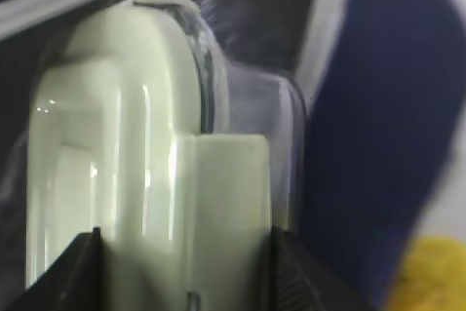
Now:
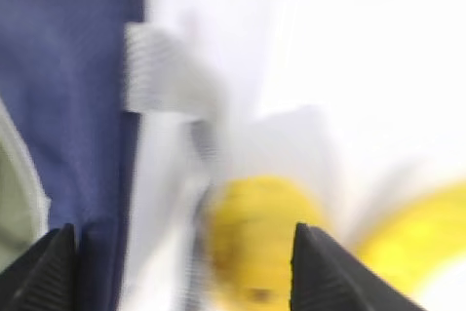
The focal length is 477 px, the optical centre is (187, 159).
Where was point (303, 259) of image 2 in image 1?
on the gripper
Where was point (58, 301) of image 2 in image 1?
on the gripper
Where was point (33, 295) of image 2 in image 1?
on the gripper
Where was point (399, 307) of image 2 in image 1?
on the gripper
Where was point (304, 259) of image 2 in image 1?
on the gripper
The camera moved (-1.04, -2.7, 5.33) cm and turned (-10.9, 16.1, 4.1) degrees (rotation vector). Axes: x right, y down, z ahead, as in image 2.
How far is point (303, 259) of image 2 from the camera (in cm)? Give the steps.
Same point in image 1: it moves with the camera, so can't triangulate
Depth ~ 11.0 cm
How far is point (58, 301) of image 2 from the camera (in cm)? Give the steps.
Same point in image 1: it moves with the camera, so can't triangulate
Depth ~ 10.3 cm
